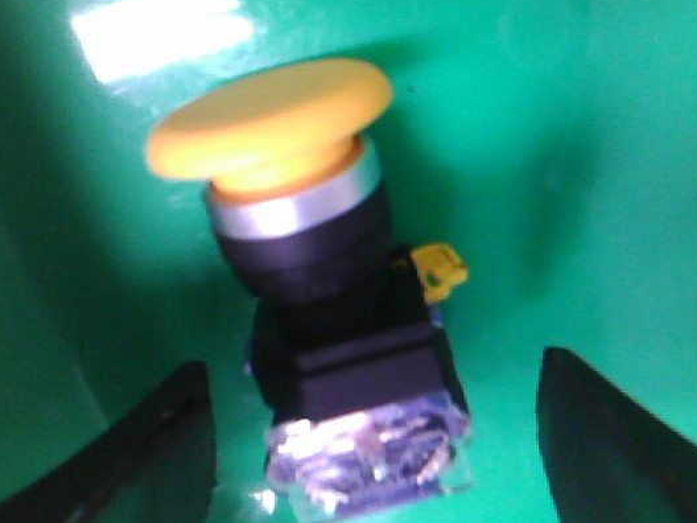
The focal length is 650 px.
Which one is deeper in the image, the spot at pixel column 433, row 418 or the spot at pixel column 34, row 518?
The spot at pixel column 433, row 418
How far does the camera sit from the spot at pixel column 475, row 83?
Roughly 118 millimeters
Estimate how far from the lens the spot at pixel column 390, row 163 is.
Roughly 123 millimeters
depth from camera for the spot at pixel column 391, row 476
Roughly 118 millimeters
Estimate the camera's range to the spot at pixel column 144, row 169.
Roughly 120 millimeters
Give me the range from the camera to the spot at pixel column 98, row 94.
Roughly 113 millimeters
